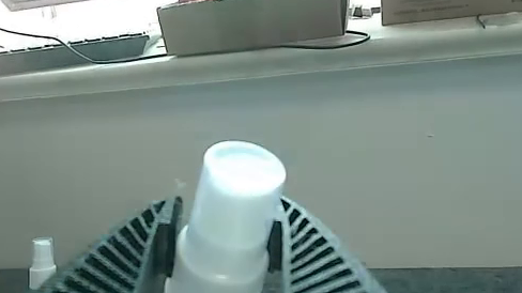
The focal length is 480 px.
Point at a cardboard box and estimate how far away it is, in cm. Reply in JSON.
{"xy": [303, 8], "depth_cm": 44.2}
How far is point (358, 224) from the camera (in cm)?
53.1
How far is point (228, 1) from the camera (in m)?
0.458
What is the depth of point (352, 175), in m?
0.515
